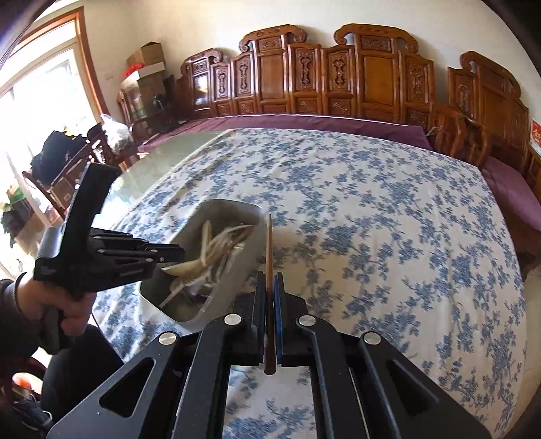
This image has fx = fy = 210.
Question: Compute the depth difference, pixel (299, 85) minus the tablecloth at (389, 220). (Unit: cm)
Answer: ~78.6 cm

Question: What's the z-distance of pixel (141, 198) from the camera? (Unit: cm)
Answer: ~53.0 cm

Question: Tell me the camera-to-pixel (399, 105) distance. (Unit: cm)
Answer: ~87.1 cm

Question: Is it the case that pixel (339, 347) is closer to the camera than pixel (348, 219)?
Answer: yes

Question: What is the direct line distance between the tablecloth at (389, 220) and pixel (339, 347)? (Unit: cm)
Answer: ~33.1 cm

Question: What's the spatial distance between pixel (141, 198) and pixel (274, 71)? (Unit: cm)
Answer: ~121.7 cm

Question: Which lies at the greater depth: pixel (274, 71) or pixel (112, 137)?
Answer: pixel (112, 137)

